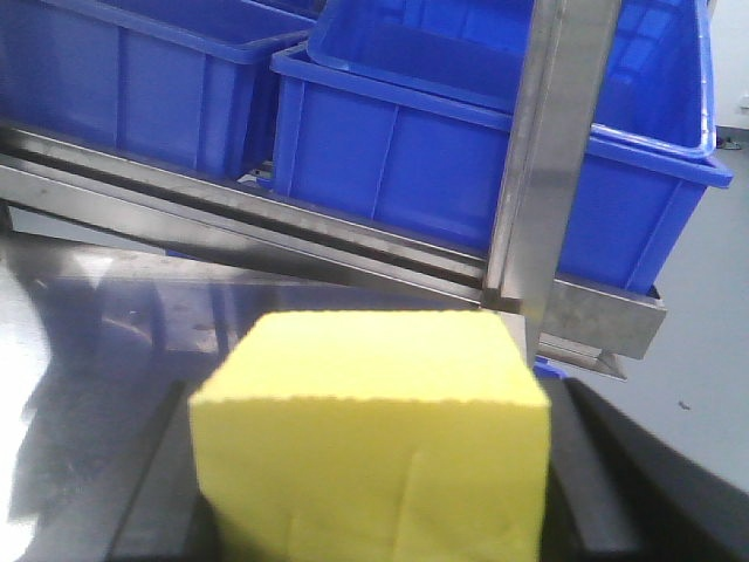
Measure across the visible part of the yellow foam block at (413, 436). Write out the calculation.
Real size ≈ 4.9 cm
Opposite edges: (192, 436), (549, 436)
Size in the image = 549 − 192 = 357 px
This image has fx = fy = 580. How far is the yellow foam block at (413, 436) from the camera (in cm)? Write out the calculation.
Distance from the camera = focal length × real size / size in the image = 580 × 4.9 / 357 = 8.0 cm
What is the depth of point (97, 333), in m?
0.481
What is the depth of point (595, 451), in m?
0.091
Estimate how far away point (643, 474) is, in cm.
7.9
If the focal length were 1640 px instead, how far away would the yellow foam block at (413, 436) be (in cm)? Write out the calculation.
Distance from the camera = focal length × real size / size in the image = 1640 × 4.9 / 357 = 22.5 cm
